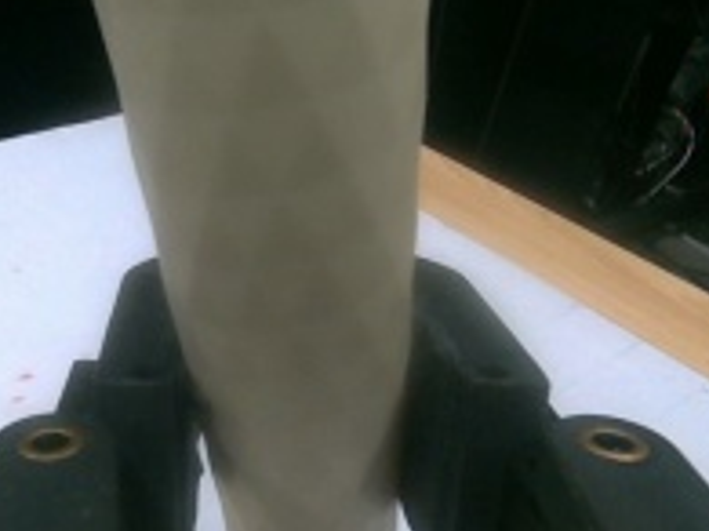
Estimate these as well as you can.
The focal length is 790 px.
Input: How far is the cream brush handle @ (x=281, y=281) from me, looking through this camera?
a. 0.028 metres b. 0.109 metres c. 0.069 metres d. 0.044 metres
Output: c.
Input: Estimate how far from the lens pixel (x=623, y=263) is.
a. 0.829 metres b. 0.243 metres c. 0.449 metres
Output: c.
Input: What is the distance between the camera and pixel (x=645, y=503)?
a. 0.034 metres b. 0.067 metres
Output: b.
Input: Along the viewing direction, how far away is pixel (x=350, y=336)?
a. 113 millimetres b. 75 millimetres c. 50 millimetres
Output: b.
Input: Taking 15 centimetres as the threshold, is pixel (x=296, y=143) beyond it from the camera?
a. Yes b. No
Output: b.
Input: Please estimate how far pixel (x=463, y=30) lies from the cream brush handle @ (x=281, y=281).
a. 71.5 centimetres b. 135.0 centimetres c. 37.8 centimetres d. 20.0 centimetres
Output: b.
